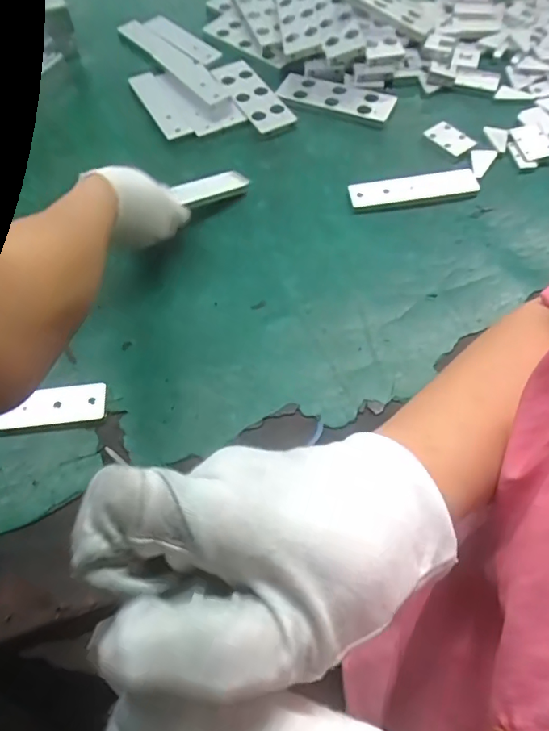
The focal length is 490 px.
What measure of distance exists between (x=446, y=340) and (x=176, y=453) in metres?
0.297

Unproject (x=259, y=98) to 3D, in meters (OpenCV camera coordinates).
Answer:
(-0.021, -0.374, 0.688)

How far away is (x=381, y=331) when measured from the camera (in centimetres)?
52.0

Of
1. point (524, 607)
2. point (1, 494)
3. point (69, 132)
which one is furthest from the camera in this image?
point (69, 132)

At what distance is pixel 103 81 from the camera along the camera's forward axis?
731 millimetres

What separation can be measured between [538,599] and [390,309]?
1.335ft

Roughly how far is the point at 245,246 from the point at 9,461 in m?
0.334

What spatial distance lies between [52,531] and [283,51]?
701 millimetres

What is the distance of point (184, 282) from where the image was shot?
0.543 meters

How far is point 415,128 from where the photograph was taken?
637 mm

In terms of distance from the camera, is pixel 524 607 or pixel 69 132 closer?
pixel 524 607

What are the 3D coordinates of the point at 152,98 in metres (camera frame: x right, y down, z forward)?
(-0.173, -0.378, 0.695)

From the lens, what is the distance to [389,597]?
0.145 meters

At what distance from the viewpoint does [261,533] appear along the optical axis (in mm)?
132

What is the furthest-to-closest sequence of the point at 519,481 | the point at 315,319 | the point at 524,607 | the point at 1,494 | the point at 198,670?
the point at 315,319
the point at 1,494
the point at 519,481
the point at 524,607
the point at 198,670

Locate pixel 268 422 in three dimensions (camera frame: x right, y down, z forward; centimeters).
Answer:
(-0.6, 5.4, 46.8)

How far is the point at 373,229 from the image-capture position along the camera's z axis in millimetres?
576

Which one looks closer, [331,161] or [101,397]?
[101,397]

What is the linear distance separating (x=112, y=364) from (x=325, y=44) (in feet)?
1.794

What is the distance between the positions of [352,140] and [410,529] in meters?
0.601

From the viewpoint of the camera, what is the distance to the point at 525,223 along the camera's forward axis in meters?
0.579

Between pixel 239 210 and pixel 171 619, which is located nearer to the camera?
pixel 171 619

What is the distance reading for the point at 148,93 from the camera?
0.697 m
